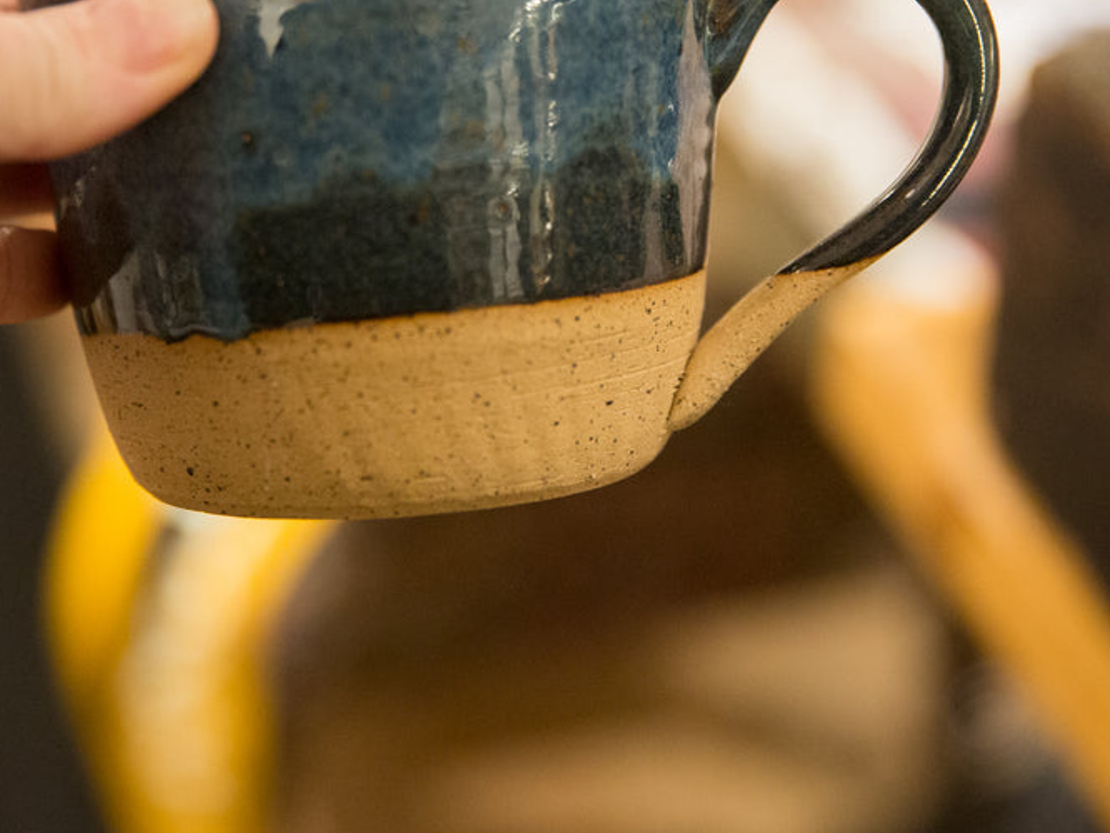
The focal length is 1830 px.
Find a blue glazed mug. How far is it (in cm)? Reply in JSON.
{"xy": [455, 207], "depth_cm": 22.3}
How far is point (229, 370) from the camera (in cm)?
22.9
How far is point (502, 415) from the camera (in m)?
0.23
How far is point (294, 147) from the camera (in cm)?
22.1
